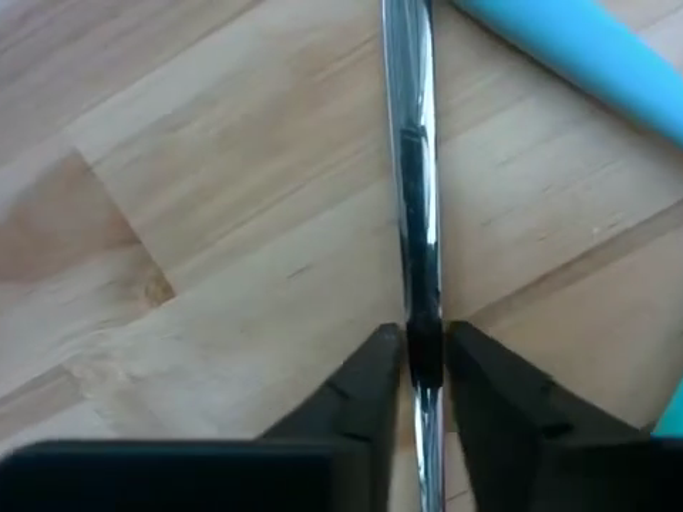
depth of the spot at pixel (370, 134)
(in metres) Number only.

0.100

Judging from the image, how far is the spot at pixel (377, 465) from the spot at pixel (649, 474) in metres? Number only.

0.035

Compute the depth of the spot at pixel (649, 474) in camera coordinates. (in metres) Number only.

0.036

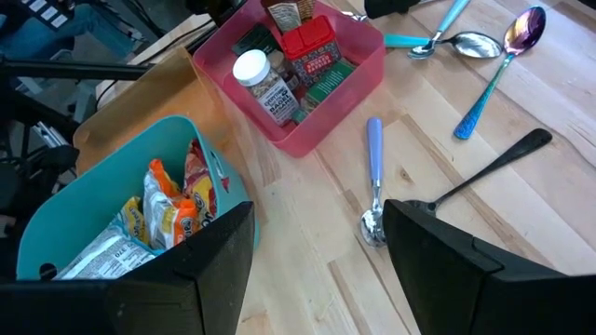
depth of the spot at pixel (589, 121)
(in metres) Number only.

0.297

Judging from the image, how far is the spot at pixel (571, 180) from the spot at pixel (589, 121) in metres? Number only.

0.067

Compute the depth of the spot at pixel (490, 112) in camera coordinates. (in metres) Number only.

0.337

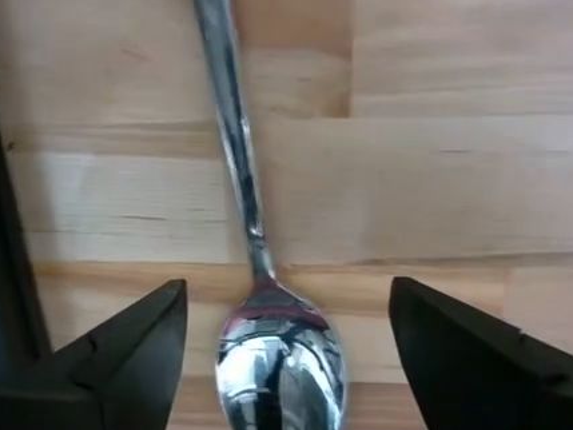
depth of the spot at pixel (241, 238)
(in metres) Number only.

0.130

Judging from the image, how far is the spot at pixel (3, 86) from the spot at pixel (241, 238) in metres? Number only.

0.081

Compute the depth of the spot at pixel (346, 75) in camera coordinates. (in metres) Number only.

0.113

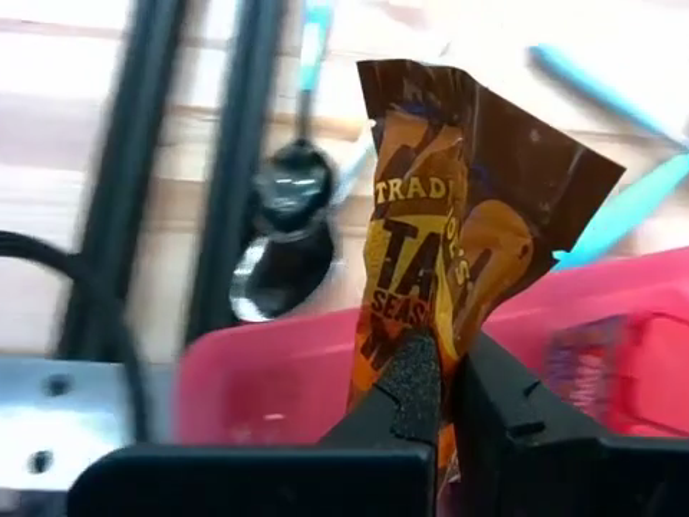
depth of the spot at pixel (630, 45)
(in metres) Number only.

0.262

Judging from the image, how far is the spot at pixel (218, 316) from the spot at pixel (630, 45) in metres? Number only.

0.281

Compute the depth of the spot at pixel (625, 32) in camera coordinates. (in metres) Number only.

0.265

